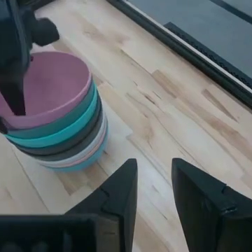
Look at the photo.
can u tell if the pink bowl @ x=48, y=84 is left or right of gripper
I'm going with left.

If the hand keeps moving straight where it points, how far until the fingertips are level with the pink bowl @ x=48, y=84? A rough figure will do.
Close to 0.26 metres.

